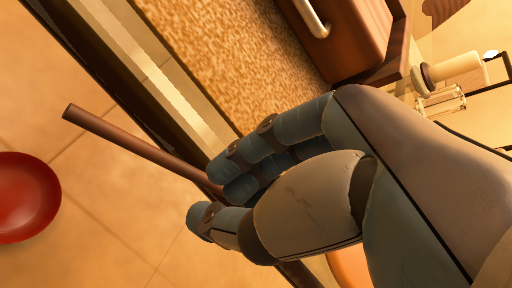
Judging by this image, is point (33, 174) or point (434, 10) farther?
point (434, 10)

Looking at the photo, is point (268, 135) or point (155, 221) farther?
point (155, 221)

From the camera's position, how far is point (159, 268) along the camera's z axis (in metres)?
1.052

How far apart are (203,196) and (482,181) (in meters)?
1.237

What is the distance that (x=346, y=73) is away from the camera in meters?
0.456

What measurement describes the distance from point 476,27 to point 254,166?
407.5 cm

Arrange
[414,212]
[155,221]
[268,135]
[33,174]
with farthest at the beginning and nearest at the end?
1. [155,221]
2. [33,174]
3. [268,135]
4. [414,212]

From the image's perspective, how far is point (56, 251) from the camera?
857 millimetres

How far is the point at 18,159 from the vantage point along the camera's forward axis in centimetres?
82.4

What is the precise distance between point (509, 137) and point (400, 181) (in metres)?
3.747

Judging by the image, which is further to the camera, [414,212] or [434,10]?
[434,10]

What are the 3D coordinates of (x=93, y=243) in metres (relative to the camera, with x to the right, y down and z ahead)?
(-0.459, 0.281, 0.928)

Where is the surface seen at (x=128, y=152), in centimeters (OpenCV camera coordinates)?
(-41.8, 2.8, 107.8)

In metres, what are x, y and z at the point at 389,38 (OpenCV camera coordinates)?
(0.205, -0.162, 0.504)

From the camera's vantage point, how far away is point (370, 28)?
0.415 meters

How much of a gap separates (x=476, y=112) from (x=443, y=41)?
83.9cm

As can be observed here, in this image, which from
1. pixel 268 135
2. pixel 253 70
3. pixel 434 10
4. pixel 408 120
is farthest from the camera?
pixel 434 10

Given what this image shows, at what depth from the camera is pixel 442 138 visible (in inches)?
2.92

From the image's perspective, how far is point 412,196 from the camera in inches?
2.54

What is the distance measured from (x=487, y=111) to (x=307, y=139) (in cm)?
407.8

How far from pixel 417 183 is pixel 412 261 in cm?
1.5

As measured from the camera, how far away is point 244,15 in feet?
1.233

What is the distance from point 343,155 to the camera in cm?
8.4
